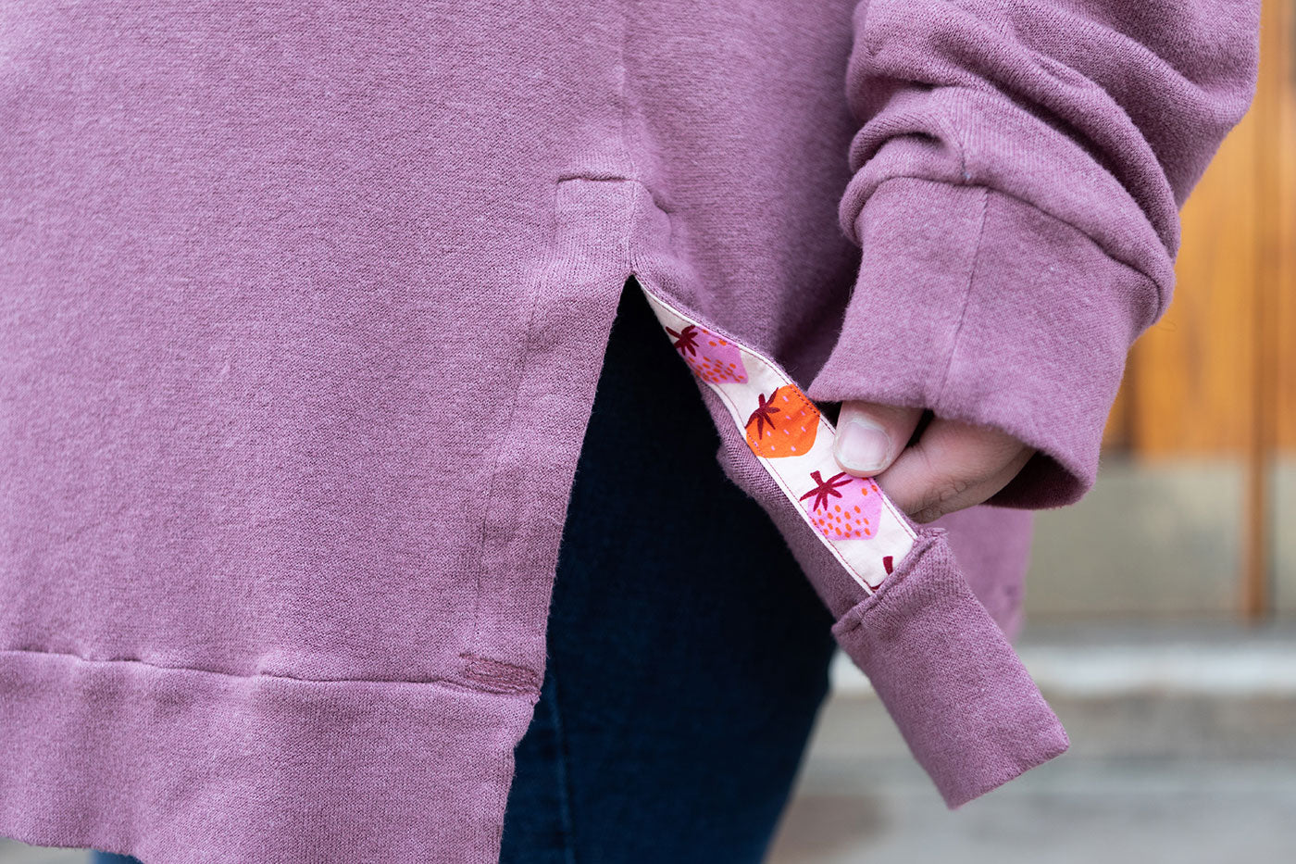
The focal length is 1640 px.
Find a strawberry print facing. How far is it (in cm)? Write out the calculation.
Location: (792, 446)
Edges: (637, 278), (893, 566)
Span in the image = sqrt((893 - 637)**2 + (566 - 278)**2) = 385 px
True span ~ 11.7 cm
Distance from the camera = focal length * true span / span in the image = 1640 * 11.7 / 385 = 49.8 cm
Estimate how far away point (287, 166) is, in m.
0.48
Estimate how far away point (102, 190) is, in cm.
49.6
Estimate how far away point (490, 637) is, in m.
0.48
